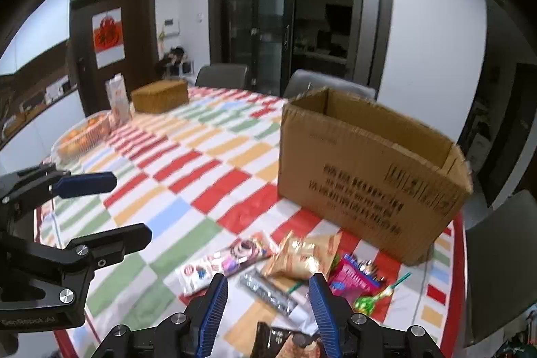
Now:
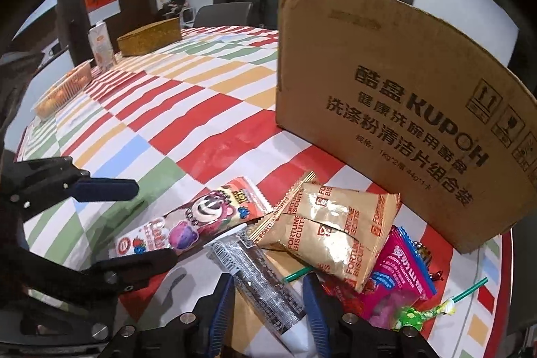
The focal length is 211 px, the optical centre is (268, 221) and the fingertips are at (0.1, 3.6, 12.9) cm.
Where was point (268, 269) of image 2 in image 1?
[276, 287]
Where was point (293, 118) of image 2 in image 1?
[289, 192]
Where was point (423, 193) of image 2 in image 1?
[371, 231]
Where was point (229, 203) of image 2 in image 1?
[256, 246]
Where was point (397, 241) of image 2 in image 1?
[344, 261]
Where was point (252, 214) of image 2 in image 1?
[269, 252]
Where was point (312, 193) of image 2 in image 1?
[294, 240]
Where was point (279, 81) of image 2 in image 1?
[280, 167]
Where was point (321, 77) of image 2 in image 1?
[305, 169]
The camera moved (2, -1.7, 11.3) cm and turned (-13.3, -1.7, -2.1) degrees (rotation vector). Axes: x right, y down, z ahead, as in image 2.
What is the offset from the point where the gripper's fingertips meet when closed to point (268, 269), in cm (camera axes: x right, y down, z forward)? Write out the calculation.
Same point in image 1: (276, 287)
Lens distortion: too large to triangulate
Depth: about 12.3 cm
Right of the camera = (x - centre x) * depth / focal length = (268 - 268) * 12.3 / 211 = 0.0 cm
Down from the camera = (y - centre y) * depth / focal length = (269 - 221) * 12.3 / 211 = 2.8 cm
Offset = (right, down, depth) - fingertips = (0.0, 2.8, 12.3) - (0.1, 3.6, 12.9) = (-0.1, -0.8, -0.6) cm
Between the fingers? yes
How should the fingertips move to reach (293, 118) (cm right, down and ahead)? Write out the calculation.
Same point in image 1: (289, 192)
Lens distortion: too large to triangulate
Depth: about 17.7 cm
Right of the camera: about 2.3 cm
Down from the camera: about -9.5 cm
Offset = (right, down, depth) - fingertips = (2.3, -9.5, 17.7) - (0.1, 3.6, 12.9) = (2.2, -13.1, 4.8) cm
Between the fingers? no
